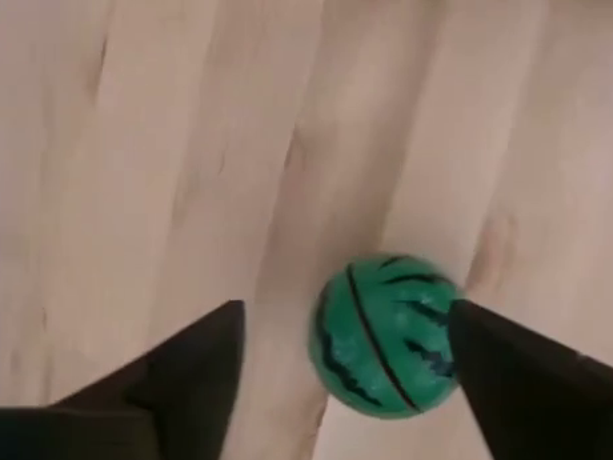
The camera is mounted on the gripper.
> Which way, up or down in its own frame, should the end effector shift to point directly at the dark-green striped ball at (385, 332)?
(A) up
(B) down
B
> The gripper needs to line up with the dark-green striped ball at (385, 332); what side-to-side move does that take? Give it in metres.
0.014m to the right
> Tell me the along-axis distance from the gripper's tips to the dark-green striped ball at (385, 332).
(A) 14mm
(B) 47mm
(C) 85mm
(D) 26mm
D
